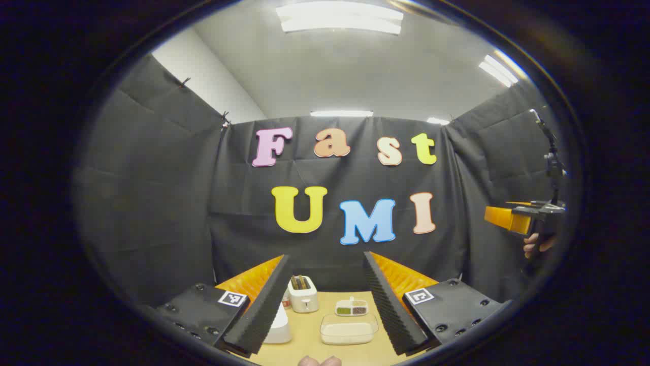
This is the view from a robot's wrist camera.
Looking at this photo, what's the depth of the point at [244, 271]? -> 90.3 cm
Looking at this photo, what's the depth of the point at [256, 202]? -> 101.8 cm
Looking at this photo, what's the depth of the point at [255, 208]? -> 100.8 cm
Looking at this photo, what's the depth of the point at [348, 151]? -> 108.1 cm
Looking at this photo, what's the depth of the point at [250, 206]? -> 101.0 cm
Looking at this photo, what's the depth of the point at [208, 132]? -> 100.2 cm
